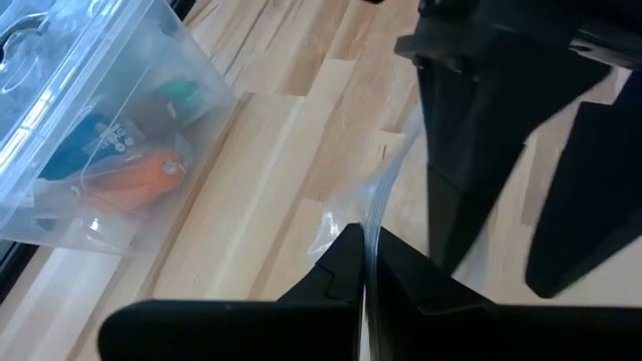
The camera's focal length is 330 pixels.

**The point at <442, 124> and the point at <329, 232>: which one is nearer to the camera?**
Between the point at <329, 232> and the point at <442, 124>, the nearer to the camera turns out to be the point at <442, 124>.

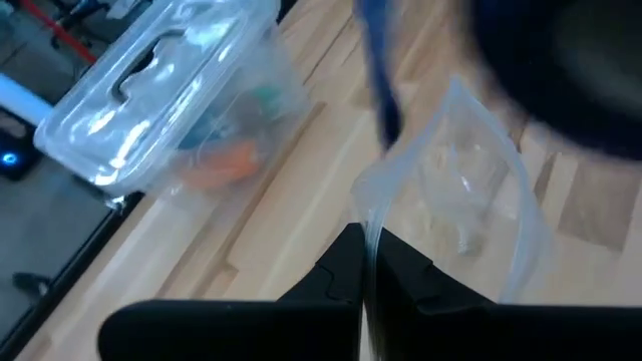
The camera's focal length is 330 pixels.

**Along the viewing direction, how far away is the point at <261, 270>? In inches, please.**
The point at <261, 270> has a depth from the camera of 13.8 in.

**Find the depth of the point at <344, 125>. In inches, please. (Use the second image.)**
The point at <344, 125> appears at a camera distance of 16.3 in.

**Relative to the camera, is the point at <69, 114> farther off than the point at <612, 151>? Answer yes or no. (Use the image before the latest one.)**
Yes

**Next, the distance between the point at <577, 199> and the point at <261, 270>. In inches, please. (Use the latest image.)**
From the point at <577, 199> to the point at <261, 270> it is 12.1 in.

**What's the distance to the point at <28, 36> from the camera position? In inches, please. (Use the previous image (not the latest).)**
The point at <28, 36> sits 10.4 in from the camera.

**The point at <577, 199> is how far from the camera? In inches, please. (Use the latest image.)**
The camera is separated from the point at <577, 199> by 11.0 in.

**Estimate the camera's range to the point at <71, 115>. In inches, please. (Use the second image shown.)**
The range from the camera to the point at <71, 115> is 13.7 in.

